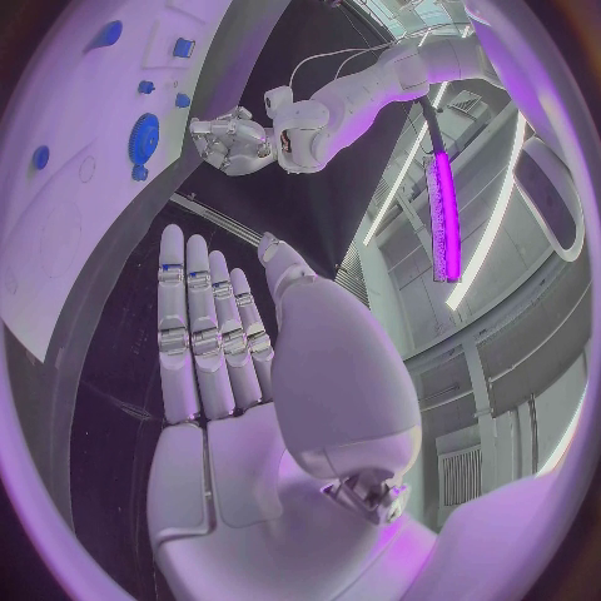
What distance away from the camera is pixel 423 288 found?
214.5 cm

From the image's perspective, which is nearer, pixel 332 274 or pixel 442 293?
pixel 332 274

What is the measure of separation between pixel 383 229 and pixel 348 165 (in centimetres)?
221.3

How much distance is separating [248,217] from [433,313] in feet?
8.596

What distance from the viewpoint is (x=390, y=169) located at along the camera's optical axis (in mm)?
2813

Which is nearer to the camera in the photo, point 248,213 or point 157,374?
point 157,374

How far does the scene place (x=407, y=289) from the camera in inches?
90.94

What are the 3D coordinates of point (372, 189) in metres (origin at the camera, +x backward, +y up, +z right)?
(-1.207, 0.738, 0.643)

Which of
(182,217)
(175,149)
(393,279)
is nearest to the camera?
(175,149)

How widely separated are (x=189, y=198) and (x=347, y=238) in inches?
47.90

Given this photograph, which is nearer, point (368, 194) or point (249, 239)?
point (249, 239)

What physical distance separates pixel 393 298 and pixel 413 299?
0.329 m

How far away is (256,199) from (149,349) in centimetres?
92.0

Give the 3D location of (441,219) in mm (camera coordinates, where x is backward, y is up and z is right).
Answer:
(-429, 224, 505)

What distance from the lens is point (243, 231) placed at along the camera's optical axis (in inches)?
38.47

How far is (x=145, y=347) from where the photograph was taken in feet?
1.874

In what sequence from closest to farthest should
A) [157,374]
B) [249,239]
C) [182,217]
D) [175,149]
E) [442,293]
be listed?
[175,149]
[157,374]
[182,217]
[249,239]
[442,293]

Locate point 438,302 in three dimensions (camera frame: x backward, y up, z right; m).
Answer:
(-1.974, -0.024, 2.132)

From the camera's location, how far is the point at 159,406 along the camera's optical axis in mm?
541

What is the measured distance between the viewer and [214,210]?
904 mm

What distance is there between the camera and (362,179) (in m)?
1.147

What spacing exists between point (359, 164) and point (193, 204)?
116.9 centimetres

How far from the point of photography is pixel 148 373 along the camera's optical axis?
549 mm
